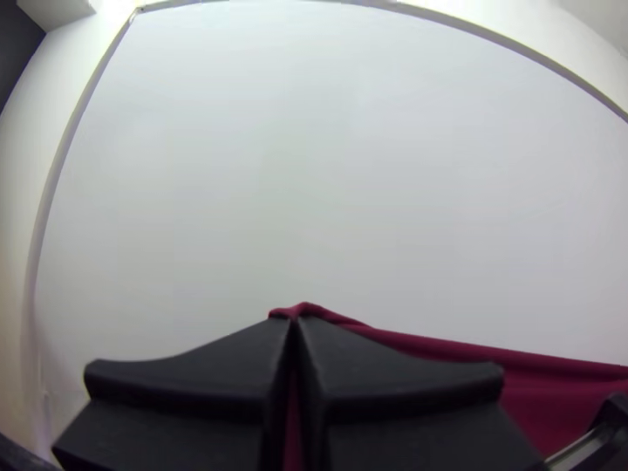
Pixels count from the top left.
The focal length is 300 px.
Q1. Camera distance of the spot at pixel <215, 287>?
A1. around 17.3 inches

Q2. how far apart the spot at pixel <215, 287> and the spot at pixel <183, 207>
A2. around 5.6 inches

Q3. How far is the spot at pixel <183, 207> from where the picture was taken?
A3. around 18.1 inches

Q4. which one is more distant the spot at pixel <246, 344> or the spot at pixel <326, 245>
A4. the spot at pixel <326, 245>

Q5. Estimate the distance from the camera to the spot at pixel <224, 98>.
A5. around 19.0 inches

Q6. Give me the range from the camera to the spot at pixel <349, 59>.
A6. around 18.8 inches

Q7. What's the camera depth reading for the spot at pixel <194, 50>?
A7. around 19.9 inches

